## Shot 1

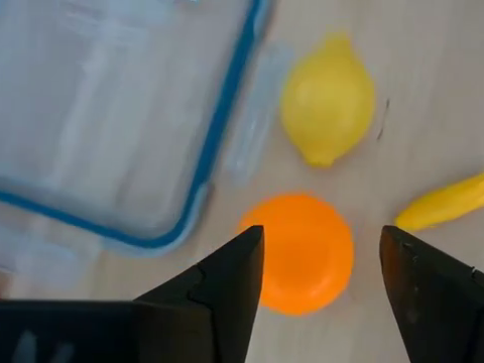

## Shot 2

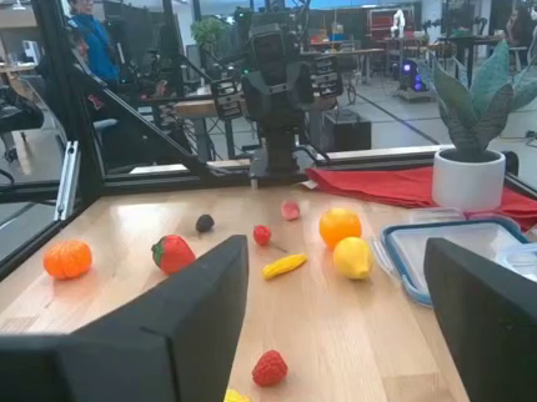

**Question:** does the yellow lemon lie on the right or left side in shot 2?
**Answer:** right

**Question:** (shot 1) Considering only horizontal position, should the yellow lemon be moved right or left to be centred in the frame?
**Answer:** left

